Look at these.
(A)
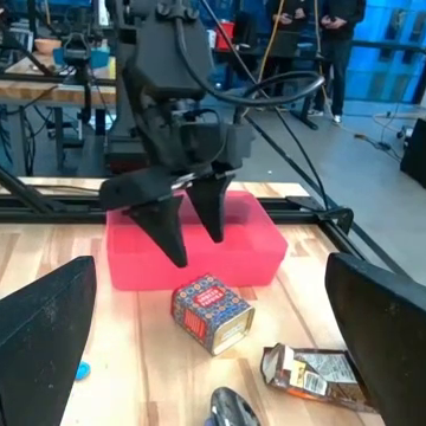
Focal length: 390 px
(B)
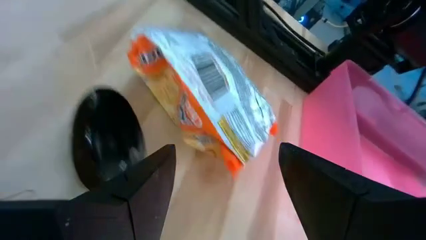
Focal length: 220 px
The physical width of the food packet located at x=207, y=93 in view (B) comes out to 66 mm.
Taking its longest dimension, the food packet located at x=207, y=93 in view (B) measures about 100 mm.
